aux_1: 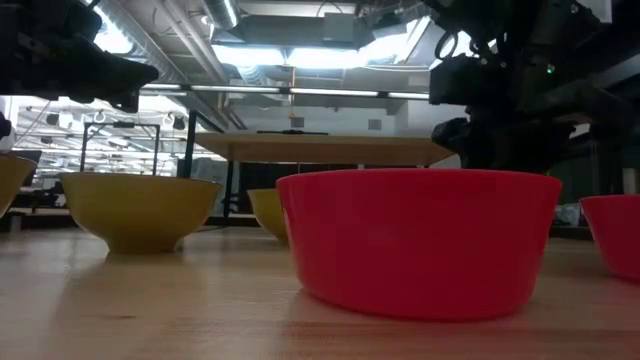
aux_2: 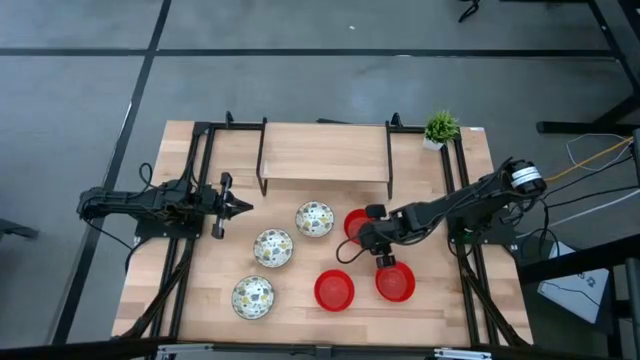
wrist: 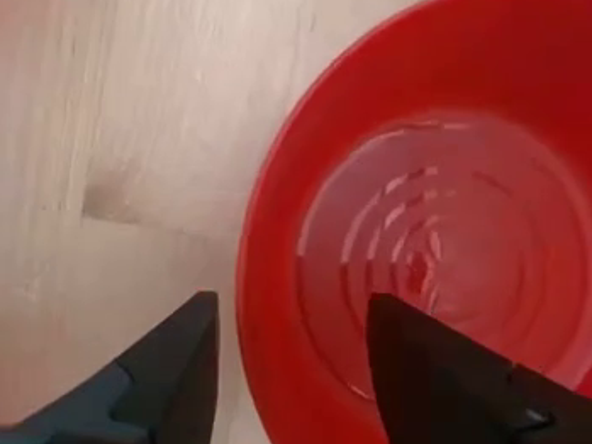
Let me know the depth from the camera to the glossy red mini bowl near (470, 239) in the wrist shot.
14.9 centimeters

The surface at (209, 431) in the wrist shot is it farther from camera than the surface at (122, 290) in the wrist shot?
no

